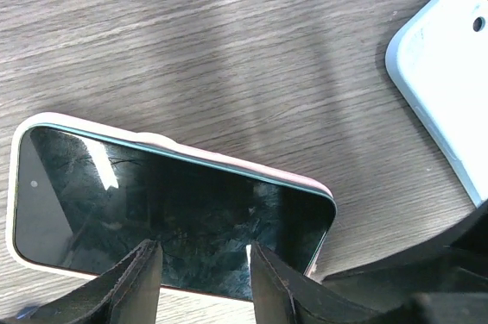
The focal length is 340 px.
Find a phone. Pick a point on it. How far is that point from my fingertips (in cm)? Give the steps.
Where the fingertips would meet: at (204, 250), depth ≈ 14.9 cm
Phone: at (97, 189), depth ≈ 15.1 cm
Ahead = object depth - fingertip depth = 15.1 - 14.9 = 0.2 cm
Right of the fingertips ≈ -4.8 cm
Down from the fingertips ≈ -2.7 cm
Distance = √(ahead² + right² + down²) = √(0.2² + (-4.8)² + (-2.7)²) = 5.5 cm
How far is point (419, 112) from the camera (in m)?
0.163
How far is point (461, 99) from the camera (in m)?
0.167
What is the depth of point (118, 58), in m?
0.144
